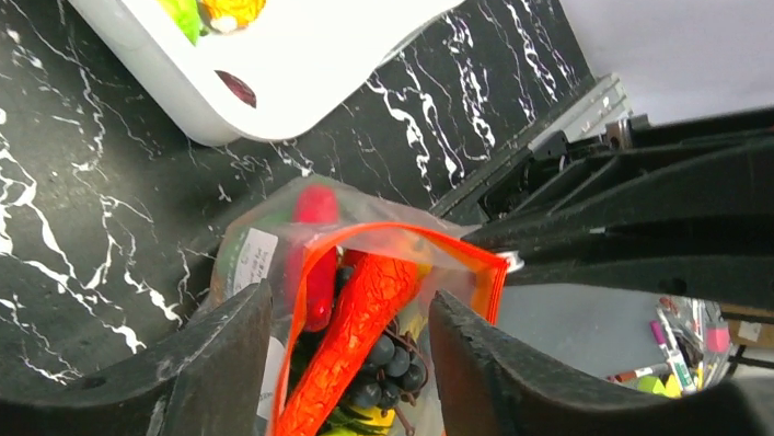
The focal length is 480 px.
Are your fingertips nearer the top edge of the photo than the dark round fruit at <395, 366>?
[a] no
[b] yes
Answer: [b] yes
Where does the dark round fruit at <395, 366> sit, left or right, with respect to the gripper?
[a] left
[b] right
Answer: [b] right
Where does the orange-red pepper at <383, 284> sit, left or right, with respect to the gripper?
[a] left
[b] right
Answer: [b] right
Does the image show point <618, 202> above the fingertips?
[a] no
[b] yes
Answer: [b] yes
